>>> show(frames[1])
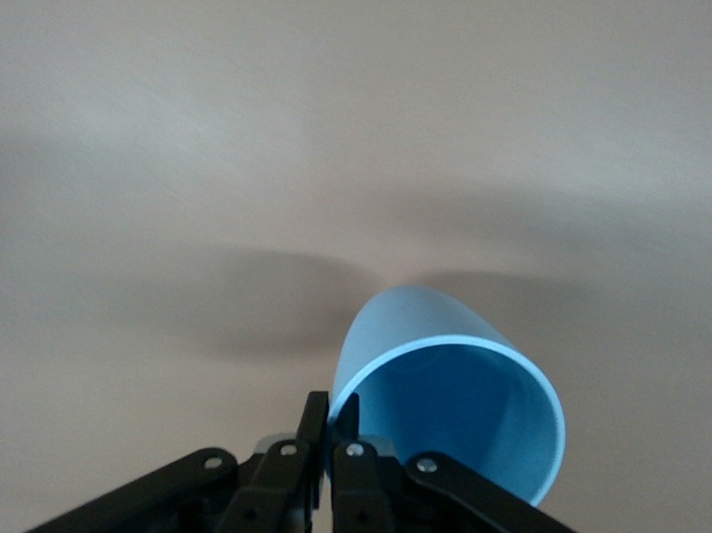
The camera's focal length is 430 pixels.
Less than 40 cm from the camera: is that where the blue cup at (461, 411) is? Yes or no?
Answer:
Yes.
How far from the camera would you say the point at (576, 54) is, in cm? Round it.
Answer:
Around 26 cm.
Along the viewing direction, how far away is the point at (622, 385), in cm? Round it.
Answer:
Around 31 cm.
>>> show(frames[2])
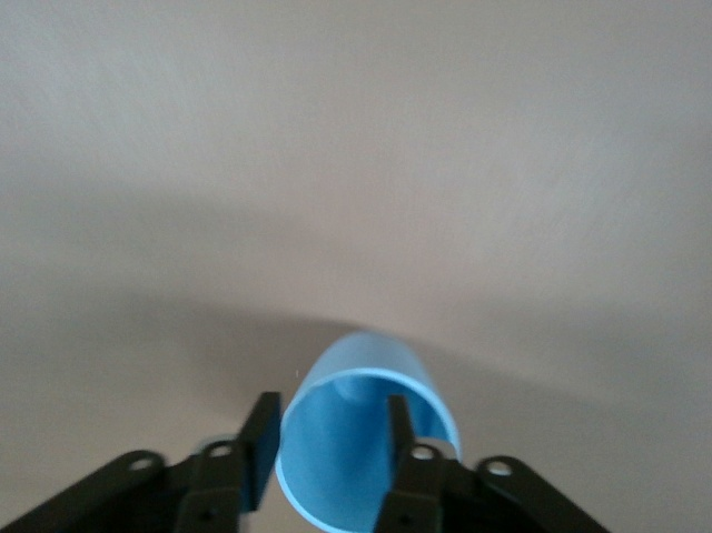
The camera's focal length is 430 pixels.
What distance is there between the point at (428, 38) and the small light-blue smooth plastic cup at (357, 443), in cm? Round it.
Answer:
Around 23 cm.
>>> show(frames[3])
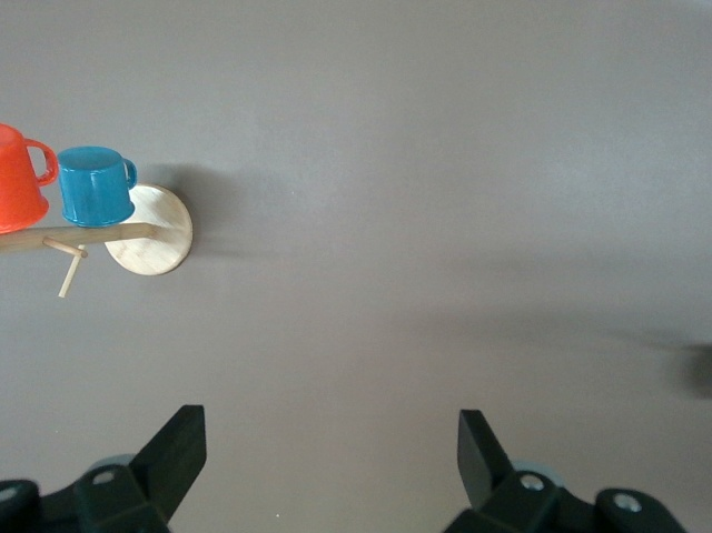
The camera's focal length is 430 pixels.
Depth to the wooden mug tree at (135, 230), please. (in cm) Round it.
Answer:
Around 58 cm.
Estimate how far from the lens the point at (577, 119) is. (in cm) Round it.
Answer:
Around 57 cm.
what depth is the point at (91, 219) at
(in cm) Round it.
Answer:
Around 48 cm.
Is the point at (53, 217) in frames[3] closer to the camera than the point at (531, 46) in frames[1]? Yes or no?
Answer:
No.
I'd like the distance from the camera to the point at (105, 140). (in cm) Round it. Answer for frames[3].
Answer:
Around 61 cm.
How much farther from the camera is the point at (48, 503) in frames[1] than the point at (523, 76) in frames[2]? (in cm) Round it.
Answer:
8 cm.
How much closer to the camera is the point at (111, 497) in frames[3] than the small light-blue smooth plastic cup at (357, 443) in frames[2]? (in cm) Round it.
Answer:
15 cm.
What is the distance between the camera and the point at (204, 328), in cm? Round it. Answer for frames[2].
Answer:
Around 28 cm.
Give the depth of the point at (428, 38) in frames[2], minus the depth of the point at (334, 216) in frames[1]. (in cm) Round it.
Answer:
-4 cm.
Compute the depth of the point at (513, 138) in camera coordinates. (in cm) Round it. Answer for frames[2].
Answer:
Around 25 cm.
